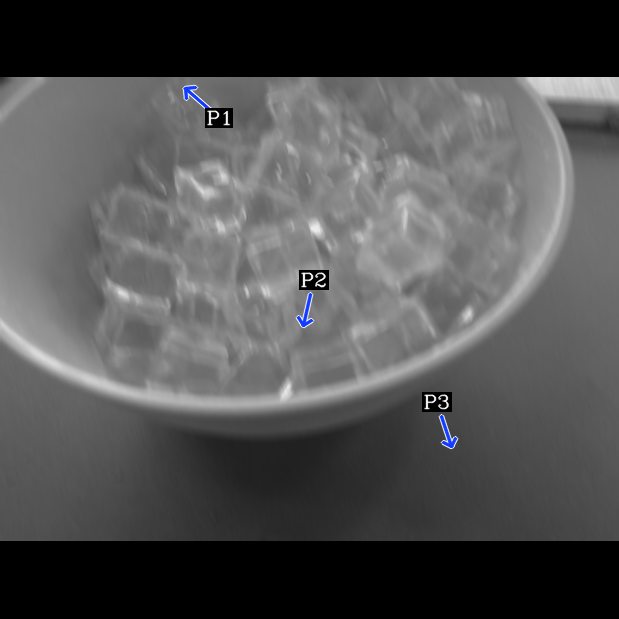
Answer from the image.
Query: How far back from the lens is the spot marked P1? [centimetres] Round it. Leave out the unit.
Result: 22
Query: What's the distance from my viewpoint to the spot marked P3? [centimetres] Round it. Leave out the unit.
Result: 20
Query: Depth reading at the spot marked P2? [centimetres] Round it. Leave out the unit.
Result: 18
